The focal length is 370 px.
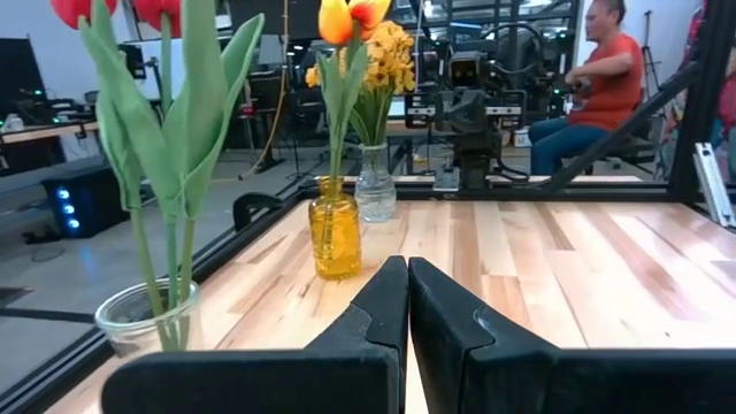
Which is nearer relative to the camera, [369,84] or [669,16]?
[369,84]

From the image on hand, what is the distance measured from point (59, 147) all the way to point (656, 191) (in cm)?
408.3

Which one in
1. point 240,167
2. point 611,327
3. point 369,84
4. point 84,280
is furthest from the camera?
point 240,167

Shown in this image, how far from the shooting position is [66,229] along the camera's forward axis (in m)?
3.022

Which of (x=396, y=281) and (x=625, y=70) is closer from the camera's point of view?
(x=396, y=281)

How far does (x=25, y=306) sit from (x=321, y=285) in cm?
251.6

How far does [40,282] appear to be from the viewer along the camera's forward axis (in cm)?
234.1

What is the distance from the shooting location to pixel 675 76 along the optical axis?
610 millimetres

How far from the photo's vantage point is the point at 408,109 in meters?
0.607

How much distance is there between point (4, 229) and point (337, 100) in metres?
3.688

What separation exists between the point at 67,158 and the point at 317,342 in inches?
164.03

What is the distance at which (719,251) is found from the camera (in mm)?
493

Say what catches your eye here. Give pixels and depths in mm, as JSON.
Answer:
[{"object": "person", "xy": [592, 81], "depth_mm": 2323}]

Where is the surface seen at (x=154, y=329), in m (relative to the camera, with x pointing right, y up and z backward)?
(-0.102, -0.056, -0.173)

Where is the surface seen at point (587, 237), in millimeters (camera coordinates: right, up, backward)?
(322, -40, -554)

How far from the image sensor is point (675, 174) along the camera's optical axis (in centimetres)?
66.3

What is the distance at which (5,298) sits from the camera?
7.127ft

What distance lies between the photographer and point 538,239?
56.0cm
